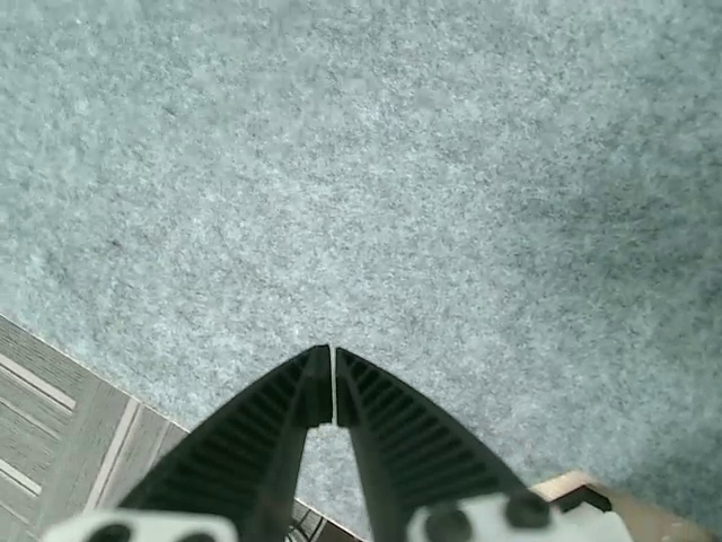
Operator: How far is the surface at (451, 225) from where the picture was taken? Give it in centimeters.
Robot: 22.1 cm
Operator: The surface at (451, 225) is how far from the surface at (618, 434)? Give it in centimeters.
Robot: 11.1 cm
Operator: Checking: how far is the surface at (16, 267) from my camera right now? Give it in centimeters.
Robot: 24.1 cm
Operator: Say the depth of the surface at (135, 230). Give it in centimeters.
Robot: 23.1 cm
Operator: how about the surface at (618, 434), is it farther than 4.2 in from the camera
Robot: Yes
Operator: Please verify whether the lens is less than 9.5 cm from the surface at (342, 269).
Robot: No
